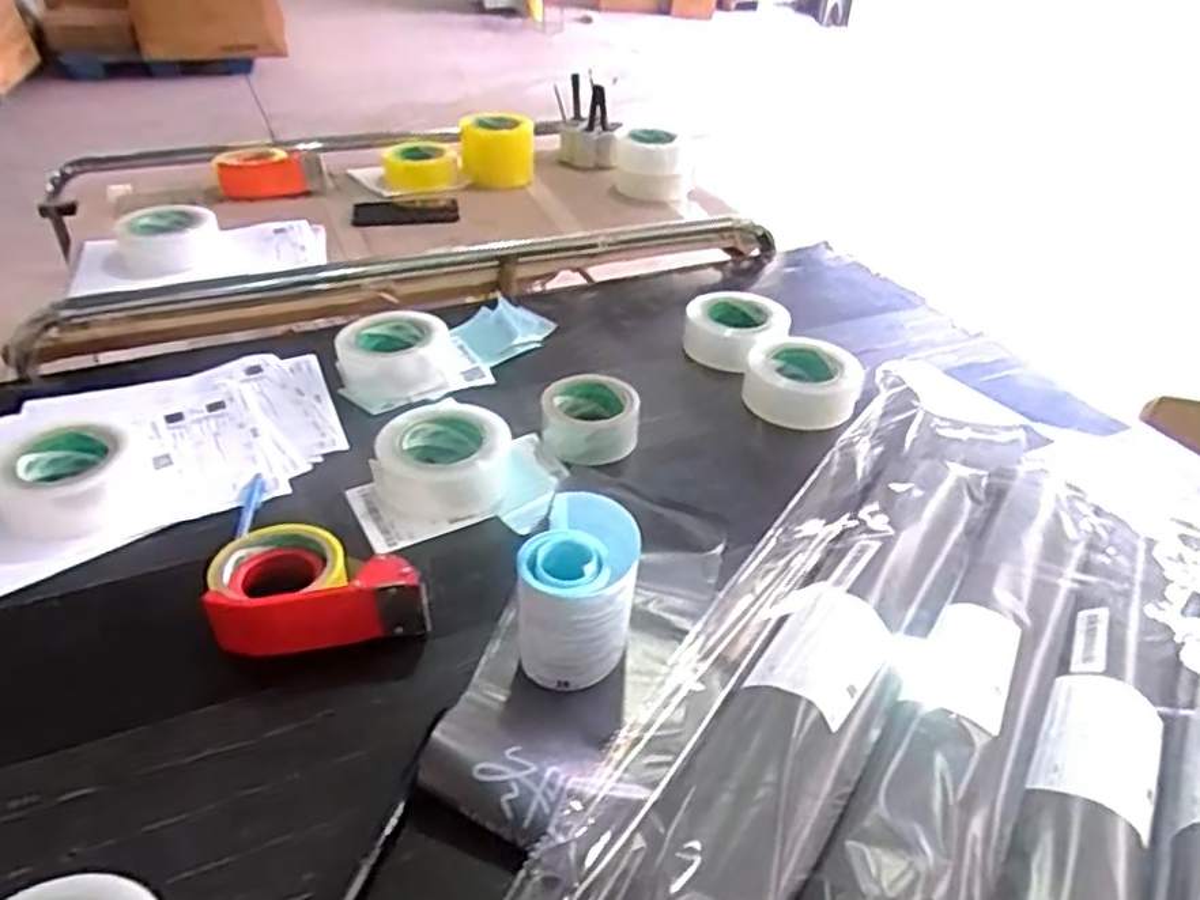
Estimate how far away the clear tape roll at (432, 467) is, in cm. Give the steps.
Endpoints: (372, 460), (508, 460)
Physical size ≈ 13.3 cm
Apparent size = 508 - 372 = 136 px
Focal length ≈ 800 px
Distance from the camera = focal length · physical size / apparent size = 800 · 13.3 / 136 = 78.2 cm
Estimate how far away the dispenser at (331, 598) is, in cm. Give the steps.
Endpoints: (202, 604), (417, 570)
Physical size ≈ 17.3 cm
Apparent size = √((417 - 202)² + (604 - 570)²) = 218 px
Distance from the camera = focal length · physical size / apparent size = 800 · 17.3 / 218 = 63.5 cm
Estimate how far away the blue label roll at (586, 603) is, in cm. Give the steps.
Endpoints: (590, 492), (556, 691)
Physical size ≈ 15.3 cm
Apparent size = √((590 - 556)² + (691 - 492)²) = 202 px
Distance from the camera = focal length · physical size / apparent size = 800 · 15.3 / 202 = 60.6 cm
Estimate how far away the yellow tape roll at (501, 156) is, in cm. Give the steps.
Endpoints: (497, 112), (497, 189)
Physical size ≈ 13.3 cm
Apparent size = 189 - 112 = 77 px
Distance from the camera = focal length · physical size / apparent size = 800 · 13.3 / 77 = 138.2 cm
